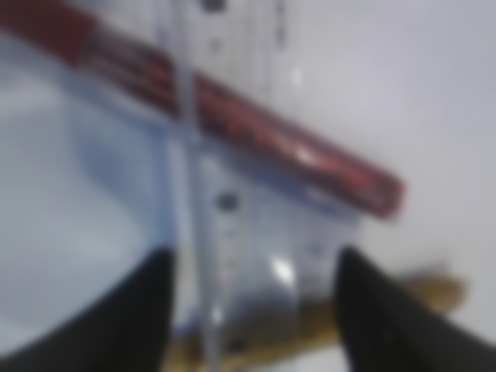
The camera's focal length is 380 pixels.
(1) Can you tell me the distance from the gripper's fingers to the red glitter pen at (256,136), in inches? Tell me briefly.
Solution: About 1.8 in.
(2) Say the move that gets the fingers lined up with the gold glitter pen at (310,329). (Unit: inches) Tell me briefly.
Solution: Slide 0.7 in right and 0.7 in down.
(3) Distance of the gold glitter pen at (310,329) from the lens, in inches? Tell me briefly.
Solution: It's roughly 4.9 in from the lens.
